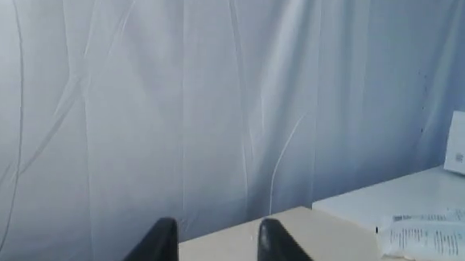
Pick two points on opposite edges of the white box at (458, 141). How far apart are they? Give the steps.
Actual size ≈ 21.4 cm
Edge pixels: (458, 111), (458, 173)
Size in the image = 173 - 111 = 62 px
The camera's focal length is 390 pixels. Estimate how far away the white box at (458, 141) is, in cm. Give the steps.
Depth = focal length * actual size / size in the image = 390 * 21.4 / 62 = 134.6 cm
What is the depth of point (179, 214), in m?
1.044
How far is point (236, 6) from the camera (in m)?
1.015
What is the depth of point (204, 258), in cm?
86.5
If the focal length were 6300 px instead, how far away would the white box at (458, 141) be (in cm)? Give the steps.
Depth = focal length * actual size / size in the image = 6300 * 21.4 / 62 = 2174.5 cm
